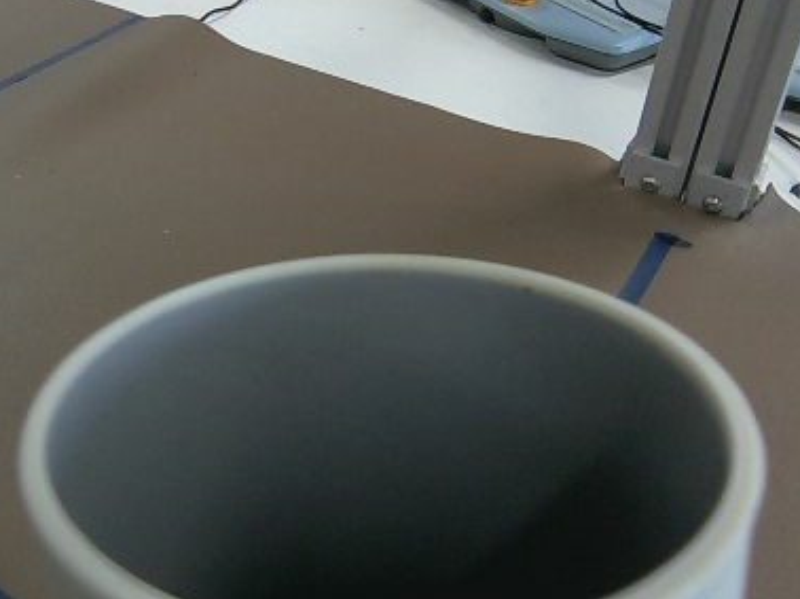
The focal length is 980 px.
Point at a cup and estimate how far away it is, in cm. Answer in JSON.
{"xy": [333, 462], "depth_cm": 15.4}
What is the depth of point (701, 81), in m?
0.488
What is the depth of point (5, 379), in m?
0.410
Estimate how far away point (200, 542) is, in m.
0.147
